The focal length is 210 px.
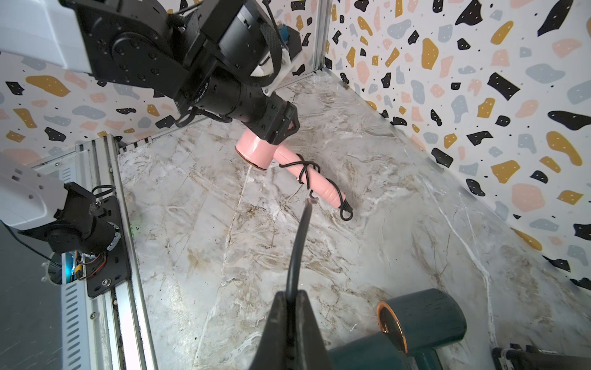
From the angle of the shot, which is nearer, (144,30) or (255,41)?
(144,30)

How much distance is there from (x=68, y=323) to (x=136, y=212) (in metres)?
0.205

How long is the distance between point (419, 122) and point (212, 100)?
55.0 cm

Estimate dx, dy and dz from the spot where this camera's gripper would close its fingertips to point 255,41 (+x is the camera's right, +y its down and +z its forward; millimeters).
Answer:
(-36, -184, 114)

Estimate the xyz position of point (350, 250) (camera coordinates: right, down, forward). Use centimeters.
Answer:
(12.4, 13.1, 43.3)

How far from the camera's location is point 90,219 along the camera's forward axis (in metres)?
0.361

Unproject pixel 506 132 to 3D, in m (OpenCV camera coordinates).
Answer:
(0.431, -0.095, 0.413)

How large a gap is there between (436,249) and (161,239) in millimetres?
583

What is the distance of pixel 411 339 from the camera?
11.77 inches

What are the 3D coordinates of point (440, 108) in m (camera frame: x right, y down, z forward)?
(0.362, -0.169, 0.502)

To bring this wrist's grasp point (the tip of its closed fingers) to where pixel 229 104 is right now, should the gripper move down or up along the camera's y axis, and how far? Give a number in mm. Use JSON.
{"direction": "up", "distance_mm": 139}

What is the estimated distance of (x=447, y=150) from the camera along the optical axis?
526mm

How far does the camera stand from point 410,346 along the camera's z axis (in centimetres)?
29.6

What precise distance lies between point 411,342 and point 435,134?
45.5 cm

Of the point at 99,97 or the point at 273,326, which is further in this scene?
the point at 99,97

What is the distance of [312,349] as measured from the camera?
0.063 m

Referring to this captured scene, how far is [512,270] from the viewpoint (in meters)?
0.412

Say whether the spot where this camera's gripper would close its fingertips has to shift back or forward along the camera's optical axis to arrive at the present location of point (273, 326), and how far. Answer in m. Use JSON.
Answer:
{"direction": "back", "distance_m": 0.023}

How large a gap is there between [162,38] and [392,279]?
482 millimetres

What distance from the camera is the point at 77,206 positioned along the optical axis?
13.34 inches

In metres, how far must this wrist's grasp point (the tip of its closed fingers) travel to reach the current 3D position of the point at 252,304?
0.336

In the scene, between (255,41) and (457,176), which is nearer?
(255,41)

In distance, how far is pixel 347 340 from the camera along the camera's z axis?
1.170ft

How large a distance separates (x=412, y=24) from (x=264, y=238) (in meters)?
0.568

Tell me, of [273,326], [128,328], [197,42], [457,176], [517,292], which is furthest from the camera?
[457,176]

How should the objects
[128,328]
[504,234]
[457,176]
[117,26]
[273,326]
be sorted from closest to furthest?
[273,326] → [117,26] → [128,328] → [504,234] → [457,176]

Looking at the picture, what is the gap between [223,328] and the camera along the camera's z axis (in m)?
0.364
